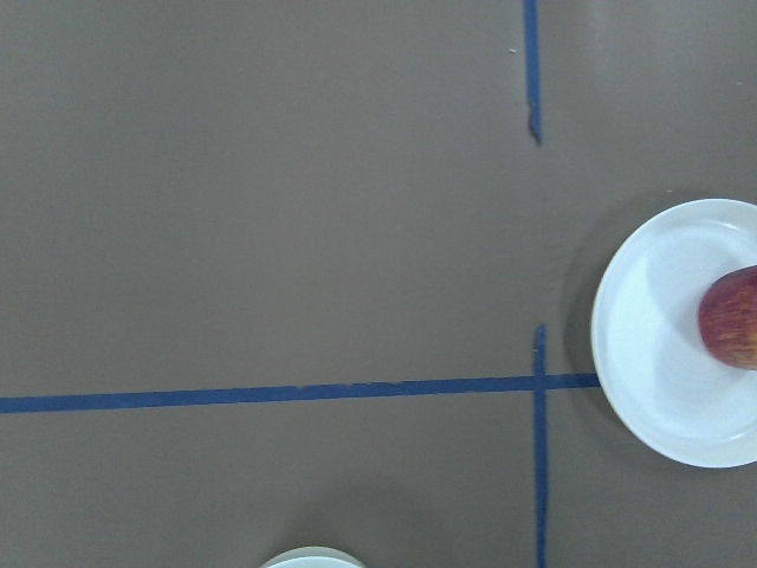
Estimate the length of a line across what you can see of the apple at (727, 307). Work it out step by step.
Physical span ≈ 5.8 cm
Edges: (727, 275), (727, 363)
Span in pixels = 363 − 275 = 88 px
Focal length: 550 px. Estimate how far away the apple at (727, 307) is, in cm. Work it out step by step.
Distance = focal length × physical span / span in pixels = 550 × 5.8 / 88 = 36.2 cm
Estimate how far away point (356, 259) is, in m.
0.35
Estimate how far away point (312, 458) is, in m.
0.35
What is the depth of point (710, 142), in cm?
36.9
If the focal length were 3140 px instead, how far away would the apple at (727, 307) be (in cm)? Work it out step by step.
Distance = focal length × physical span / span in pixels = 3140 × 5.8 / 88 = 207.0 cm
